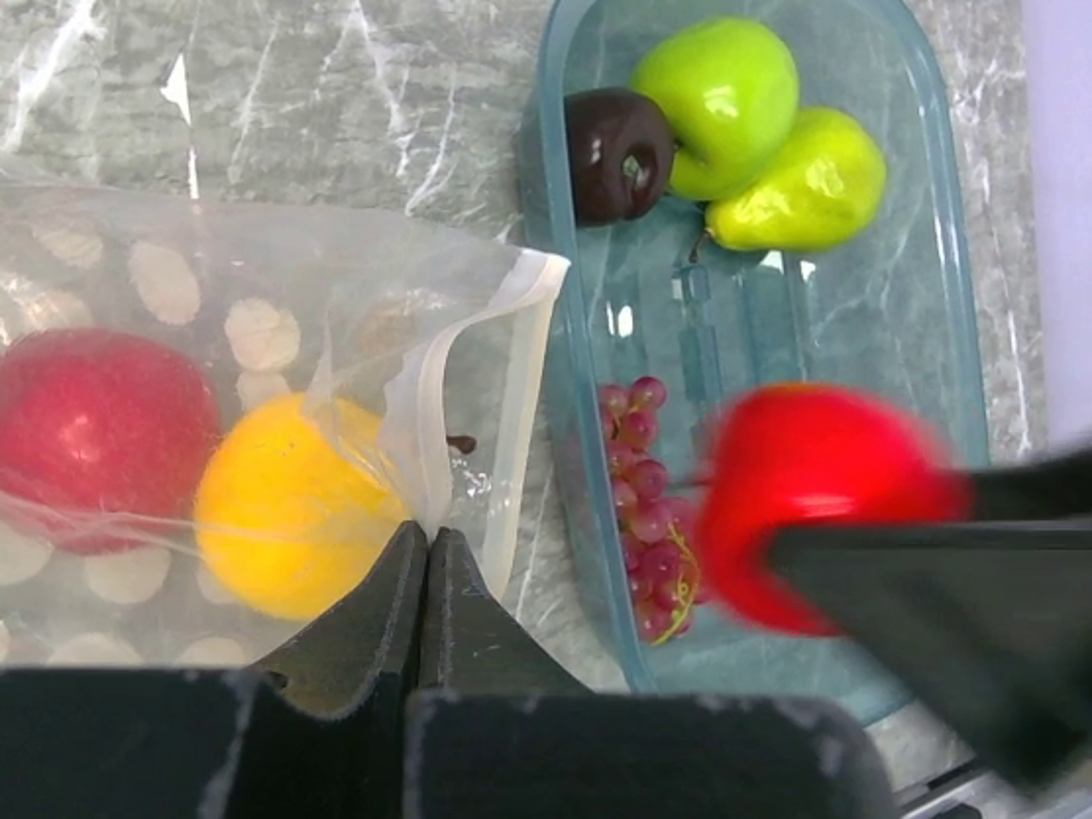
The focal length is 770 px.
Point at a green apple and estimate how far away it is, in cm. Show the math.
Position in the image: (721, 93)
Opposite edges: (694, 26), (753, 178)
Span in pixels = √((753 − 694)² + (178 − 26)²) = 163 px
Actual span ≈ 7.3 cm
Distance = focal length × actual span / span in pixels = 770 × 7.3 / 163 = 34.5 cm
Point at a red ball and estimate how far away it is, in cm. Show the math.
Position in the image: (87, 421)
Opposite edges: (42, 535), (133, 336)
Span in pixels = √((133 − 42)² + (535 − 336)²) = 219 px
Actual span ≈ 7.1 cm
Distance = focal length × actual span / span in pixels = 770 × 7.1 / 219 = 25.0 cm
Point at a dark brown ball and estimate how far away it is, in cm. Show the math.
Position in the image: (617, 152)
Opposite edges: (616, 89), (628, 218)
Span in pixels = √((628 − 616)² + (218 − 89)²) = 130 px
Actual span ≈ 5.4 cm
Distance = focal length × actual span / span in pixels = 770 × 5.4 / 130 = 32.0 cm
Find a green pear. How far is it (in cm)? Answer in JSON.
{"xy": [808, 181], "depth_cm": 37.6}
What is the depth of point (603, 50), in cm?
39.6
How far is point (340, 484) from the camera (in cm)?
24.0
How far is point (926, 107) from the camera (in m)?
0.391
